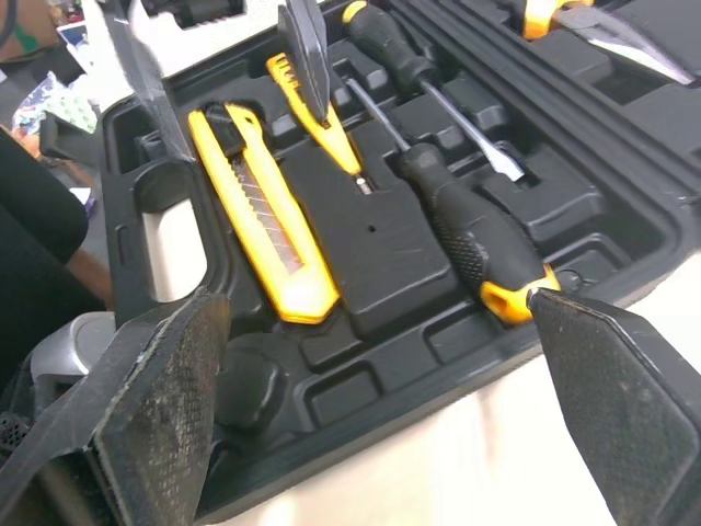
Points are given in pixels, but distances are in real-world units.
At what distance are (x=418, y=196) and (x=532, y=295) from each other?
0.074 meters

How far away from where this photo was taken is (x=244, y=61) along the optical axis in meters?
0.246

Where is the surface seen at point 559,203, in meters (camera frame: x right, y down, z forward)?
(0.074, -0.022, 0.148)

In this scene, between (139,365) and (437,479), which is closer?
(139,365)

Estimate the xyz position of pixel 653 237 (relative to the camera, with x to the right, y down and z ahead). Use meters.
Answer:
(0.096, -0.009, 0.132)

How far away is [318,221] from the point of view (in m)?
0.173

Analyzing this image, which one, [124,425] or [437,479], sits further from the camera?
[437,479]

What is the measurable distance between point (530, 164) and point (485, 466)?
0.353 ft

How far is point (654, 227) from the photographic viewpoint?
0.133 meters

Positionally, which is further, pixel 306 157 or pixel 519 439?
pixel 306 157

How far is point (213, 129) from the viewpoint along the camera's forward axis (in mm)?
208

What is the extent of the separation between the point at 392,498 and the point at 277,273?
0.281 ft

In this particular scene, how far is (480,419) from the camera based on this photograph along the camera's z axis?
0.126m

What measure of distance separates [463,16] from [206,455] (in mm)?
221

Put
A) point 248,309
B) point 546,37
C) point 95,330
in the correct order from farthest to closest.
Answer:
point 95,330 > point 546,37 > point 248,309

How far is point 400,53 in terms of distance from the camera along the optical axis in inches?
8.27

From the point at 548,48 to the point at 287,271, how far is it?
0.150 metres

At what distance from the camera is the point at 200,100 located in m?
0.239

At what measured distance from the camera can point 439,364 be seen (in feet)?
0.434

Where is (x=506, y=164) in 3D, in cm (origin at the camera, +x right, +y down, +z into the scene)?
(6.2, -4.0, 16.7)

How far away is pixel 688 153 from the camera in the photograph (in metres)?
0.138

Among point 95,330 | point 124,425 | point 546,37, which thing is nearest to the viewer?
point 124,425

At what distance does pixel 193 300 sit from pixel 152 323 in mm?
14
